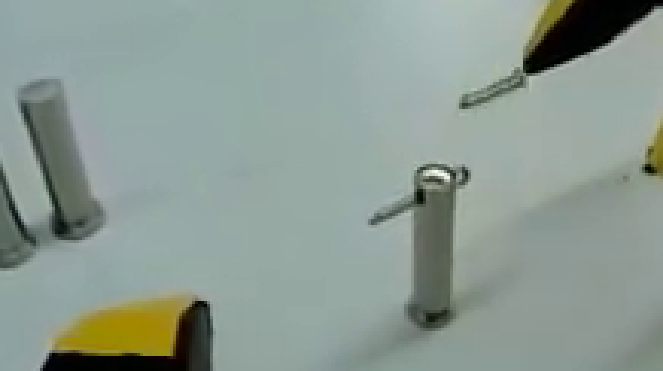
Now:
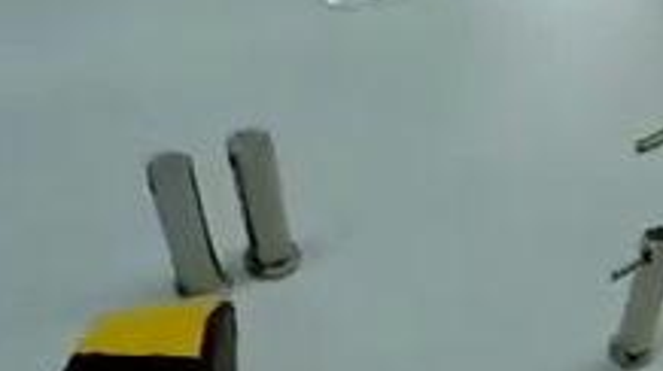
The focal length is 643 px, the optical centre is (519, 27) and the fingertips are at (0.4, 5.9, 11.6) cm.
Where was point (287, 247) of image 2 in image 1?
[88, 206]
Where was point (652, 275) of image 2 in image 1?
[429, 219]
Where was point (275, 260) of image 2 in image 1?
[77, 219]
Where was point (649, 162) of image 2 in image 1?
[471, 117]
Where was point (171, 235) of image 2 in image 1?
out of view
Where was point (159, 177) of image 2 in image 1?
out of view
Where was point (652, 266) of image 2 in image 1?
[426, 208]
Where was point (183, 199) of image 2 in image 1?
out of view
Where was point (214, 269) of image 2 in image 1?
[18, 229]
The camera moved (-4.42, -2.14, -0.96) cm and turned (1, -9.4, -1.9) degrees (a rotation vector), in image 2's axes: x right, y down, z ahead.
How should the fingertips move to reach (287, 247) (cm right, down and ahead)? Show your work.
Same point in image 1: (88, 206)
Lens distortion: too large to triangulate
Depth by eye ≈ 25.3 cm
Right of the camera ≈ -10.0 cm
Down from the camera ≈ 9.5 cm
From the fingertips = (right, down, depth) - fingertips = (-10.0, 9.5, 25.3) - (0.4, 5.9, 11.6) = (-10.4, 3.6, 13.7) cm
Between the fingers? no
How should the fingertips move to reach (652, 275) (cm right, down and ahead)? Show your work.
Same point in image 1: (429, 219)
Lens distortion: too large to triangulate
Depth by eye ≈ 20.5 cm
Right of the camera ≈ 4.5 cm
Down from the camera ≈ 8.5 cm
From the fingertips = (right, down, depth) - fingertips = (4.5, 8.5, 20.5) - (0.4, 5.9, 11.6) = (4.1, 2.6, 8.9) cm
Between the fingers? no
